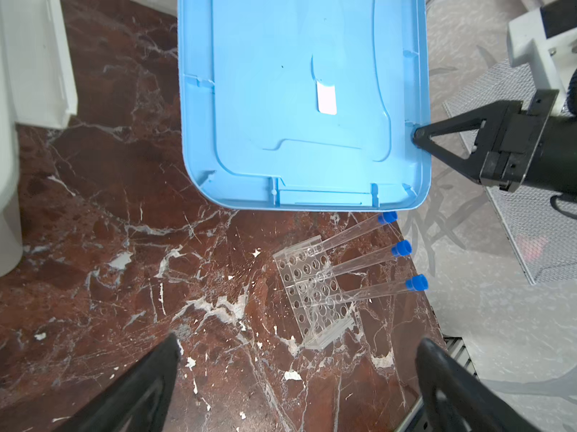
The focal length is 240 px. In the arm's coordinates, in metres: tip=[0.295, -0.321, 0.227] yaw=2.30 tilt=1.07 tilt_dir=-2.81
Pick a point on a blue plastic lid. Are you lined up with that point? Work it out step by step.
Blue plastic lid: pixel (305, 78)
Where the gripper would land if it went straight down: (170, 352)
Gap right in the picture ≈ 0.028 m
Gap up in the picture ≈ 0.204 m
Picture right, in the arm's axes = (cos(yaw), sin(yaw)) = (cos(2.30), sin(2.30)) = (-0.666, 0.746)
Picture up, in the arm's axes = (-sin(yaw), cos(yaw)) = (-0.746, -0.666)
Move = gap right × picture right + gap up × picture up = 0.028 × (-0.666, 0.746) + 0.204 × (-0.746, -0.666) = (-0.171, -0.115) m
Target = tip + move = (0.295, -0.321) + (-0.171, -0.115) = (0.124, -0.436) m
Distance to move = √((-0.171)² + (-0.115)²) = 0.206 m
Lined up (within 0.02 m)? 0.206 ≥ 0.02, so no
